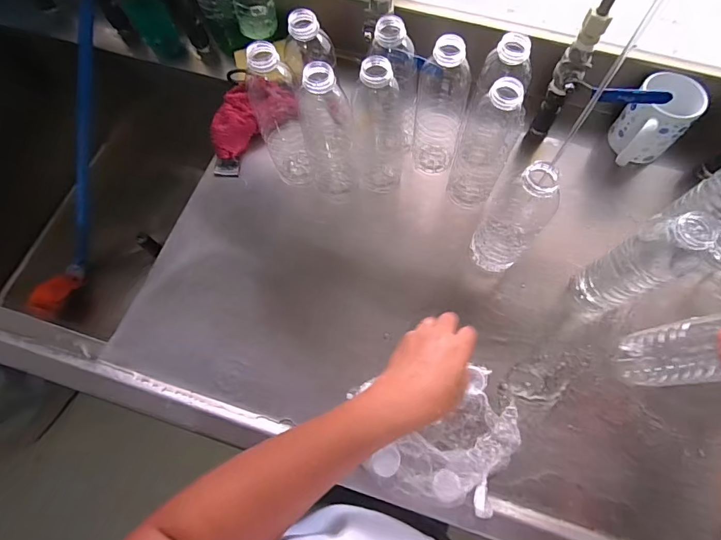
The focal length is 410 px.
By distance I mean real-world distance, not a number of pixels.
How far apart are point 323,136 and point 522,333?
0.364 meters

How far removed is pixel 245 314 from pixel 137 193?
573 millimetres

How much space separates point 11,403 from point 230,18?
107.0 cm

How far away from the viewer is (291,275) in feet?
1.831

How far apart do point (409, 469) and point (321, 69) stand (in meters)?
0.441

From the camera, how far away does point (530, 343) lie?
0.513 metres

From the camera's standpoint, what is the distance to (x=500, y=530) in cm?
44.9

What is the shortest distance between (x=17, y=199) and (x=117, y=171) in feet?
0.957

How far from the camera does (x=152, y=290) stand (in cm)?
55.8

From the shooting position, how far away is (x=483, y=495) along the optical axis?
1.443ft

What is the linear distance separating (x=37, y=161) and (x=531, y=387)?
44.79 inches

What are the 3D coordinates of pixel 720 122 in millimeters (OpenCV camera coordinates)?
(511, -210, 542)

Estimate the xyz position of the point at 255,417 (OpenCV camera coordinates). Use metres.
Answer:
(-0.121, 0.171, 0.506)

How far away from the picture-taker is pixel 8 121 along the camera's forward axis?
3.094 ft

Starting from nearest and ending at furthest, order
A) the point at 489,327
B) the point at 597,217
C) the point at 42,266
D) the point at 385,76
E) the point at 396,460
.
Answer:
the point at 385,76
the point at 396,460
the point at 489,327
the point at 597,217
the point at 42,266

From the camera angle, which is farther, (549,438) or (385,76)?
(549,438)

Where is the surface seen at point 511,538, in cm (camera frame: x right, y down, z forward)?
(16.1, 28.4, 44.7)

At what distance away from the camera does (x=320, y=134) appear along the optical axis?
0.544 meters

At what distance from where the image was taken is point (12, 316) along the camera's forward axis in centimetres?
57.4

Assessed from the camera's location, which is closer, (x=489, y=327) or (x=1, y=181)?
(x=489, y=327)

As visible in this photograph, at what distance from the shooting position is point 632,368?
0.481 metres

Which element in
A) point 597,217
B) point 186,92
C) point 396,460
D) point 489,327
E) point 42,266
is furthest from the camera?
point 42,266
